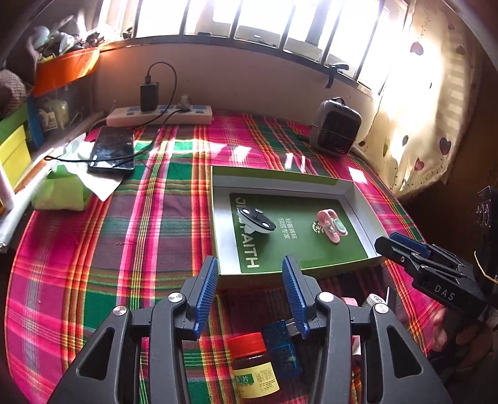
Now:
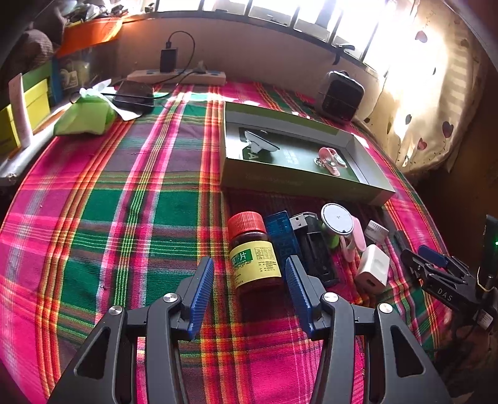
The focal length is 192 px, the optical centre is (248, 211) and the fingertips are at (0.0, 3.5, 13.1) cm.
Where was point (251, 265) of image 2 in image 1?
[253, 386]
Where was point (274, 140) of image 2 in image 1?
[268, 206]
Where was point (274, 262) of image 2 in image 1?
[272, 380]
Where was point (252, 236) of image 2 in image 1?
[253, 360]
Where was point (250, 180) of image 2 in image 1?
[246, 284]
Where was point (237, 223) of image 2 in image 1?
[238, 345]
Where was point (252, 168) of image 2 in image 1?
[247, 278]
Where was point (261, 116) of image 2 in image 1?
[253, 177]
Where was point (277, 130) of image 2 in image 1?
[271, 189]
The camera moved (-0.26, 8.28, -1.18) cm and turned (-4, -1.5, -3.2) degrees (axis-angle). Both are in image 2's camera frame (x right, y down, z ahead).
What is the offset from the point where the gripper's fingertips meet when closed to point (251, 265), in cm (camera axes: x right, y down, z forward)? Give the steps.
In image 1: (253, 386)
Lens distortion: too large to triangulate
Depth by eye ≈ 11.1 cm
Right of the camera = (x − centre x) × depth ÷ focal length = (251 − 248) × 11.1 ÷ 192 = 0.2 cm
Down from the camera = (y − centre y) × depth ÷ focal length = (265 − 211) × 11.1 ÷ 192 = 3.1 cm
From the fingertips = (right, down, depth) − fingertips = (0.2, 3.1, 11.1) − (0.0, 3.5, 13.1) = (0.2, -0.4, -2.0) cm
Between the fingers? yes
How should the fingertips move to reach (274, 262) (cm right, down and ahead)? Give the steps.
In image 1: (272, 380)
Lens distortion: too large to triangulate
Depth by eye ≈ 11.6 cm
Right of the camera = (x − centre x) × depth ÷ focal length = (274 − 248) × 11.6 ÷ 192 = 1.6 cm
Down from the camera = (y − centre y) × depth ÷ focal length = (262 − 211) × 11.6 ÷ 192 = 3.1 cm
From the fingertips = (right, down, depth) − fingertips = (1.6, 3.1, 11.6) − (0.0, 3.5, 13.1) = (1.6, -0.4, -1.5) cm
Between the fingers? yes
